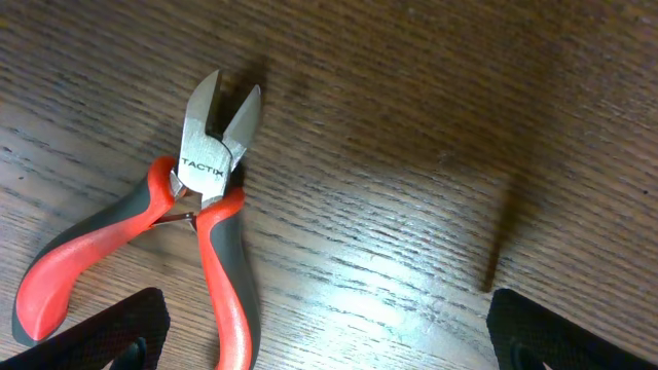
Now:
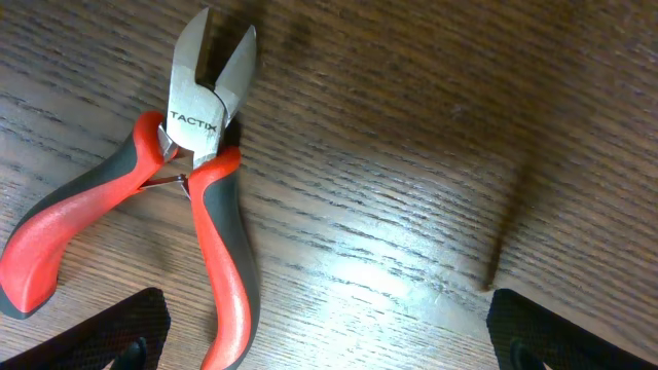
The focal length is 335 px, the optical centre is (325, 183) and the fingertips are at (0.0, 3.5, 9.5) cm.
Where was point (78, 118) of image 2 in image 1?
[97, 160]
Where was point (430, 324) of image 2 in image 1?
[423, 352]
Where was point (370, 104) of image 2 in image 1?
[363, 149]
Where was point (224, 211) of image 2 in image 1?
[229, 247]
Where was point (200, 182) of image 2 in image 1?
[208, 221]
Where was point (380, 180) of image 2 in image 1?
[374, 217]
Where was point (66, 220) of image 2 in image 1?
[81, 254]
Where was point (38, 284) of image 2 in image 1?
[51, 313]
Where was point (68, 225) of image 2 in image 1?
[83, 259]
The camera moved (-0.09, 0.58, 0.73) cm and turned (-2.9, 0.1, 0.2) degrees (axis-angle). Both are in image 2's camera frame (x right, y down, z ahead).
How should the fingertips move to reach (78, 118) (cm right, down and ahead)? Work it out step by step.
Match in image 1: (97, 160)
Lens distortion: small
Corrected for the turn = (97, 160) rotated by (2.9, -0.1, -0.2) degrees = (95, 144)
Parallax in y = 144 − 118 = 26 px
Pixels from centre = 144 − 183 = -39 px
Depth = (focal length × move down − pixels from centre × move ahead) / parallax = (335 × 0.58 − (-39) × 0.73) / 26 = (194.3 − (-28.47)) / 26 = 222.77 / 26 = 8.6 cm
Right of the camera = (x − centre x) × depth / focal length = (78 − 325) × 8.6 / 335 = -6.3 cm
Down from the camera = (y − centre y) × depth / focal length = (118 − 183) × 8.6 / 335 = -1.7 cm
Offset = (right, down, depth) − fingertips = (-6.3, -1.7, 8.6) − (0.0, 3.5, 9.5) = (-6.3, -5.2, -0.9) cm
Between the fingers? no
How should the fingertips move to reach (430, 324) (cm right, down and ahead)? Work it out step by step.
Match in image 1: (423, 352)
Lens distortion: small
Corrected for the turn = (423, 352) rotated by (2.9, -0.1, -0.2) degrees = (421, 331)
Parallax in x = 421 − 430 = -9 px, too small to triangulate
Depth ≈ 11.1 cm
Right of the camera = (x − centre x) × depth / focal length = (430 − 325) × 11.1 / 335 = 3.5 cm
Down from the camera = (y − centre y) × depth / focal length = (324 − 183) × 11.1 / 335 = 4.7 cm
Offset = (right, down, depth) − fingertips = (3.5, 4.7, 11.1) − (0.0, 3.5, 9.5) = (3.5, 1.2, 1.6) cm
Between the fingers? maybe
